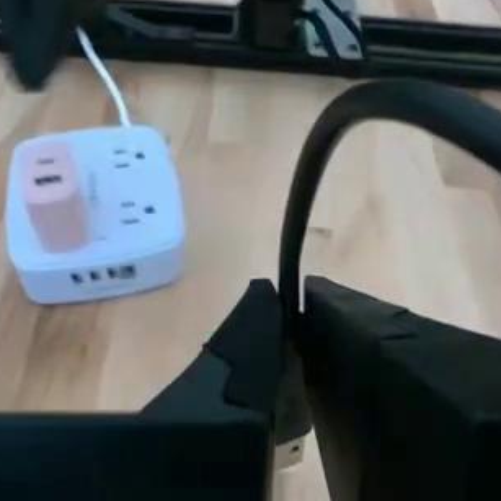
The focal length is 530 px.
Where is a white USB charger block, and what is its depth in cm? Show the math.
Pixel: (90, 258)
Opposite edges: (5, 225), (181, 203)
Apparent span = √((181 - 5)² + (225 - 203)²) = 177 px
Physical span ≈ 10.0 cm
Distance = focal length × physical span / apparent span = 530 × 10.0 / 177 = 29.9 cm
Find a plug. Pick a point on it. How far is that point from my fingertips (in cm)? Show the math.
Where the fingertips would meet: pixel (277, 299), depth ≈ 10.9 cm
Plug: pixel (54, 204), depth ≈ 26.0 cm
Ahead = object depth - fingertip depth = 26.0 - 10.9 = 15.1 cm
Right of the fingertips ≈ -9.5 cm
Down from the fingertips ≈ -2.1 cm
Total distance = √(ahead² + right² + down²) = √(15.1² + (-9.5)² + (-2.1)²) = 18.0 cm
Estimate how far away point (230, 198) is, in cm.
37.5
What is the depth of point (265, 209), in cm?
37.0
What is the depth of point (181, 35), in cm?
45.8
